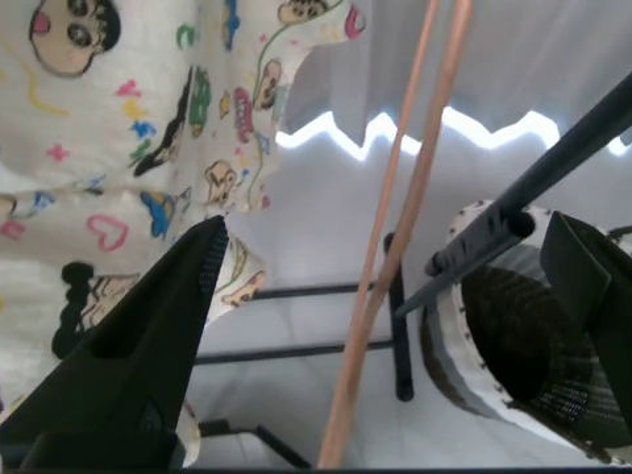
Compared with point (x=545, y=314), is point (x=364, y=148) closer to the camera? (Y/N)
N
Compute the depth of point (x=327, y=385) in camera coordinates. Answer in a sentence.
Its depth is about 1024 mm.
From this vantage point, how far off is point (x=402, y=404)? Tell me briefly.
1002 mm, roughly.
Find the distance between point (x=591, y=69) and the camera. Tell me briefly.
Close to 1016 mm.
